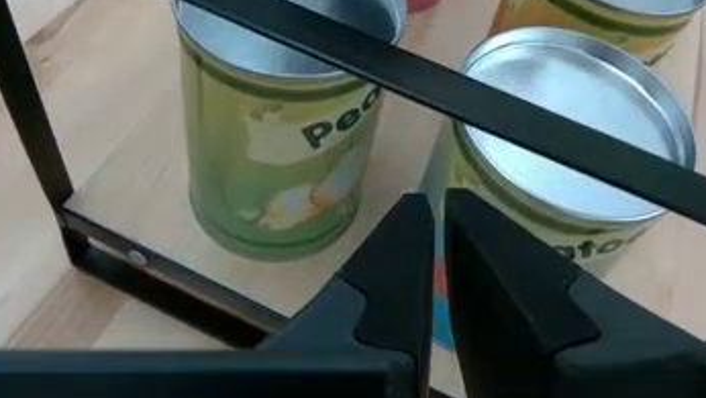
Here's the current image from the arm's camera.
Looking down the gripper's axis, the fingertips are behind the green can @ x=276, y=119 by 7.6 centimeters.
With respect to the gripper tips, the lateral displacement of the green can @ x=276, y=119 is 3.8 centimeters left.
